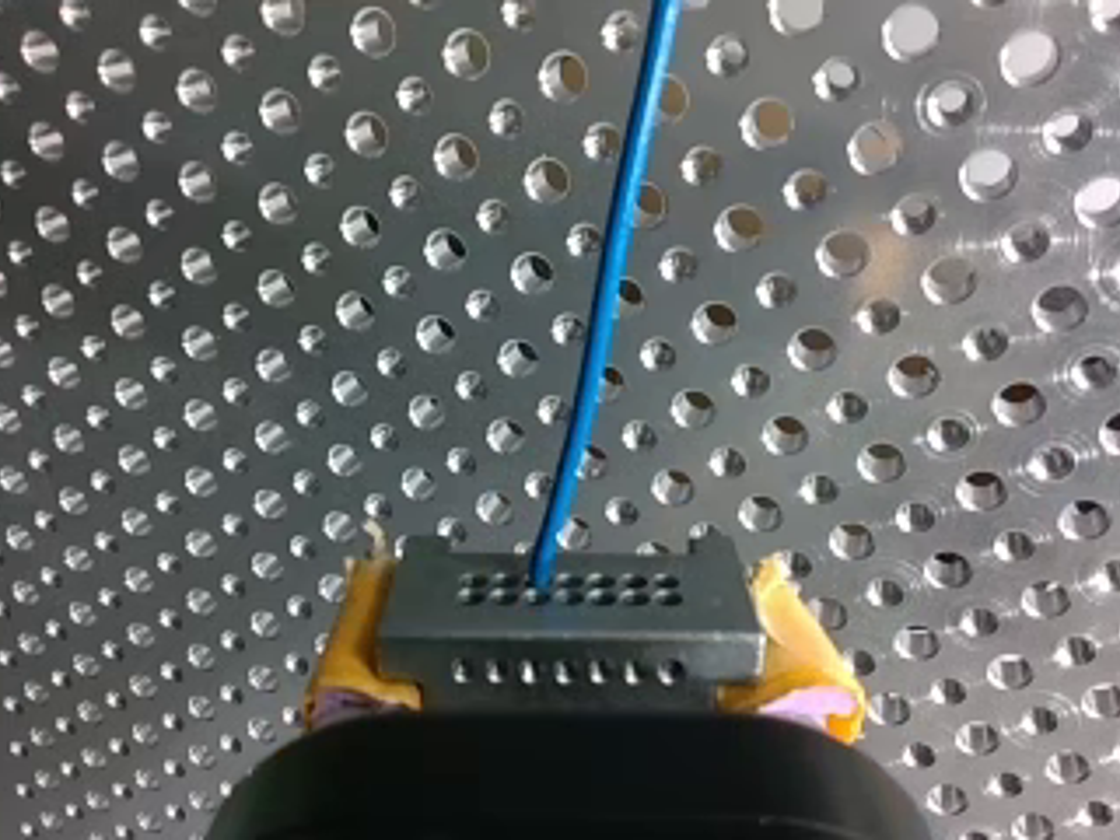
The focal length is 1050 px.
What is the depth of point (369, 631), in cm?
12.3
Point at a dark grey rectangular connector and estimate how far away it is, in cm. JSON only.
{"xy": [638, 635], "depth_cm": 11.4}
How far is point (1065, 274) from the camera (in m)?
0.19
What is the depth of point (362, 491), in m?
0.26
